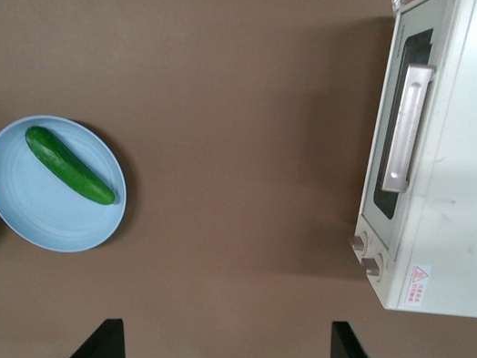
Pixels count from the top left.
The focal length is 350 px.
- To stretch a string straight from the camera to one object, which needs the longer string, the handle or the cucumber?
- The cucumber.
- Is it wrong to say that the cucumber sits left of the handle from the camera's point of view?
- No.
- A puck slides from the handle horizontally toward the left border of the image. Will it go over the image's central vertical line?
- Yes.
